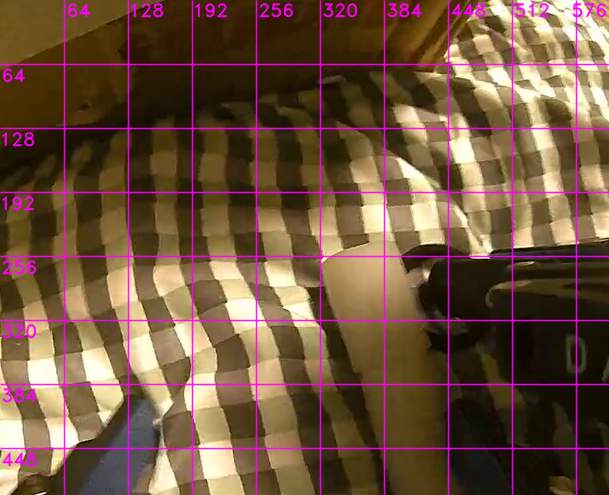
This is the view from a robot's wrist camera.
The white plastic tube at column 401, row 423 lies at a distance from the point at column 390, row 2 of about 12.6 centimeters.
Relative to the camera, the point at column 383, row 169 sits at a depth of 13.4 centimeters.
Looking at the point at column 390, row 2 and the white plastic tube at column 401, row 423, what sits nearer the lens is the white plastic tube at column 401, row 423.
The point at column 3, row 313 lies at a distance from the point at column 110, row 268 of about 3.9 centimeters.
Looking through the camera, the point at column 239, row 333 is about 10.5 centimeters away.
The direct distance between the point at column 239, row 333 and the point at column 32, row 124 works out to 9.6 centimeters.
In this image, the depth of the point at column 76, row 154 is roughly 12.1 centimeters.
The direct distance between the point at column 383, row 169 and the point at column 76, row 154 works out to 10.3 centimeters.
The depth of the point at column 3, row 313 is 9.9 centimeters.
